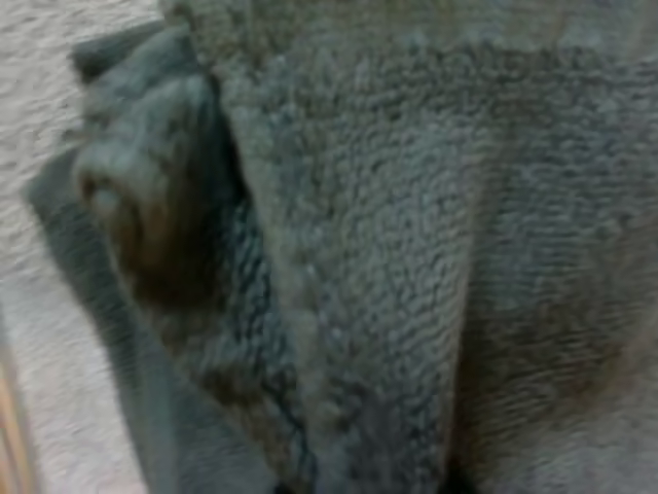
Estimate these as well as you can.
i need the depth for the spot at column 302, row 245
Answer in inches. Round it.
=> 5
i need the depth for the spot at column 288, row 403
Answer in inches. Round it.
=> 5
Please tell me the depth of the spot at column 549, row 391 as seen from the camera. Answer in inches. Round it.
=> 6
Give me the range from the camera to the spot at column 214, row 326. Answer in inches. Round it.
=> 5
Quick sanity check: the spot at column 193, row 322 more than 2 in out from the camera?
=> Yes.
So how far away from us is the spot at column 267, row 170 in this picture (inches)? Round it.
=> 5
